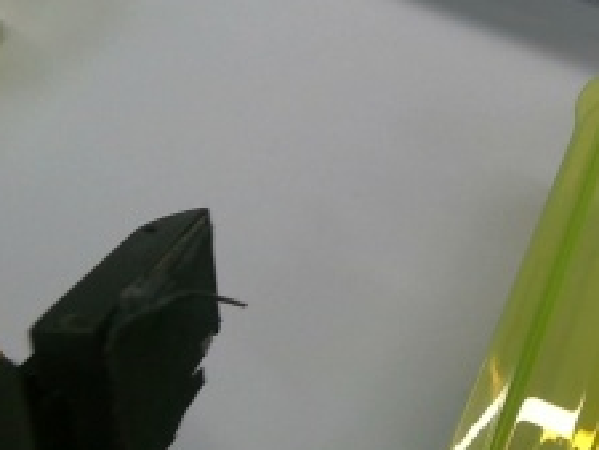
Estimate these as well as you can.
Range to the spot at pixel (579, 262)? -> The spot at pixel (579, 262) is at a depth of 16.8 centimeters.
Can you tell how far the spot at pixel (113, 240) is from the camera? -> In this image, the depth of the spot at pixel (113, 240) is roughly 21.5 centimeters.
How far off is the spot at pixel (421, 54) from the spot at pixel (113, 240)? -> The distance from the spot at pixel (113, 240) to the spot at pixel (421, 54) is 13.8 centimeters.
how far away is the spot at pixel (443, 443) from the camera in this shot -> From the lens, the spot at pixel (443, 443) is about 15.2 centimeters away.
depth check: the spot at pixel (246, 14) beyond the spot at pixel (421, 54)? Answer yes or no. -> yes
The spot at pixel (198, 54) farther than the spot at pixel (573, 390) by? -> Relative to the camera, the spot at pixel (198, 54) is deeper than the spot at pixel (573, 390) by 11.0 centimeters.
